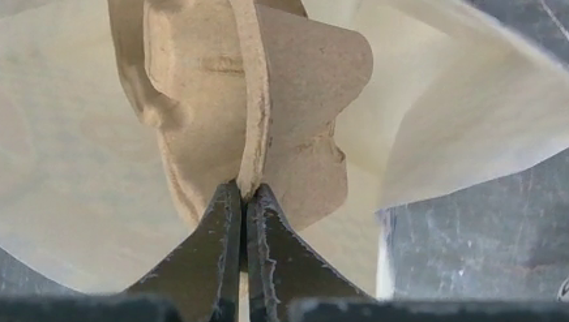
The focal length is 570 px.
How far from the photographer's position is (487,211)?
449 mm

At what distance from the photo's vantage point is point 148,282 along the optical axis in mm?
82

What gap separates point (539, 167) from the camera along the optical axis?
43.6 centimetres

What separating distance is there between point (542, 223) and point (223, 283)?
41.1 centimetres

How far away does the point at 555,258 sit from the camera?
440mm

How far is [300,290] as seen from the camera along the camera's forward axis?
0.081 meters

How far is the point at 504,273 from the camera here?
0.449m

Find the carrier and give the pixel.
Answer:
[223, 52]

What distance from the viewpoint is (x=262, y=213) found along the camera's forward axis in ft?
0.384

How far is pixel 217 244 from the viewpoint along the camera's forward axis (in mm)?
99

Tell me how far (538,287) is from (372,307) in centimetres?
46.0

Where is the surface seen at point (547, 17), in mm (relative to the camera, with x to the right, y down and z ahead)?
(196, -108, 427)

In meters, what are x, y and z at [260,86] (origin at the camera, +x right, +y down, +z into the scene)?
(-0.005, -0.016, 0.123)

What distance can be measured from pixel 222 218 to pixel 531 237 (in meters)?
0.389
